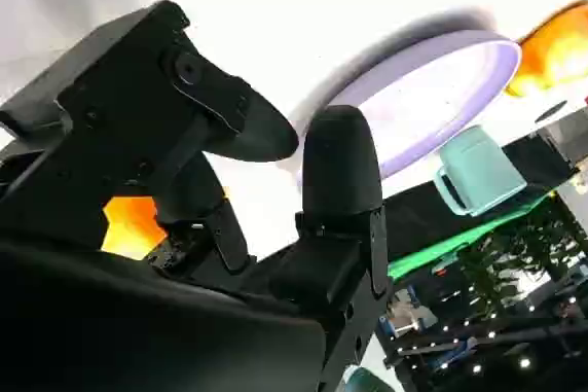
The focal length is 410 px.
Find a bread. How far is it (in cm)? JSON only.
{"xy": [560, 47], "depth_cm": 31.7}
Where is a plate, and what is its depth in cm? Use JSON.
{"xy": [432, 90], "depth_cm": 32.5}
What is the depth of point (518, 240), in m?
3.94
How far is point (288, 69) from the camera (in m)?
0.21
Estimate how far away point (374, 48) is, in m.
0.23
